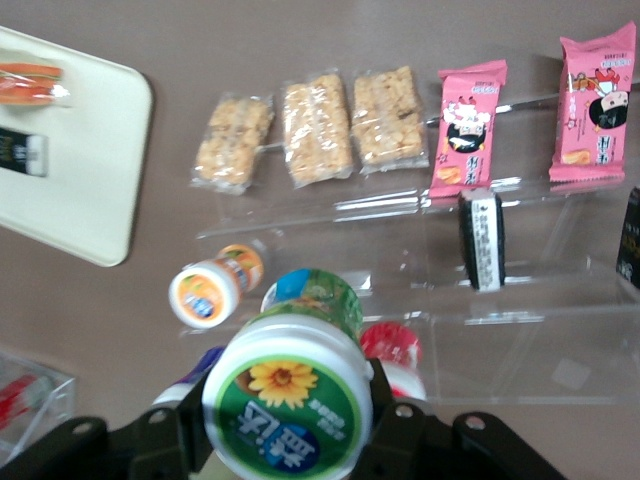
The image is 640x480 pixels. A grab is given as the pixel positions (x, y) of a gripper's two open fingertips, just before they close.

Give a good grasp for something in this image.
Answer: [[446, 238], [511, 233]]

